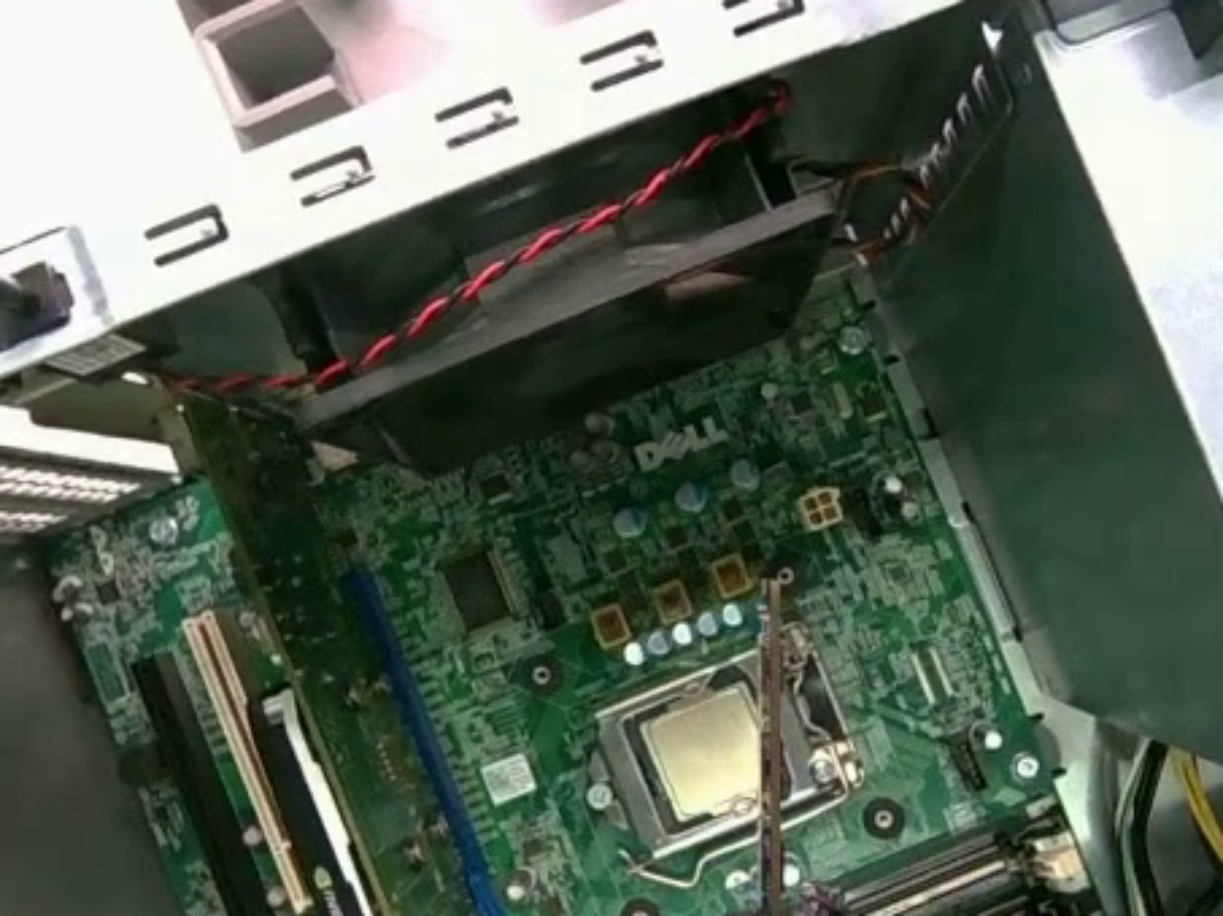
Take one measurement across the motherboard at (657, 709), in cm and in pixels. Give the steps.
True size ≈ 24.8 cm
Edges: (146, 804), (1001, 646)
Size in pixels = sqrt((1001 - 146)^2 + (804 - 646)^2) = 869 px
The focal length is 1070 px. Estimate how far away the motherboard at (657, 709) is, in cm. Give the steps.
Distance = focal length * true size / size in pixels = 1070 * 24.8 / 869 = 30.5 cm
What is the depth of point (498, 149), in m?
0.151
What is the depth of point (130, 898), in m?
0.285
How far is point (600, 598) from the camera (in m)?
0.305
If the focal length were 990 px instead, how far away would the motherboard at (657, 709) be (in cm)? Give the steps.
Distance = focal length * true size / size in pixels = 990 * 24.8 / 869 = 28.3 cm
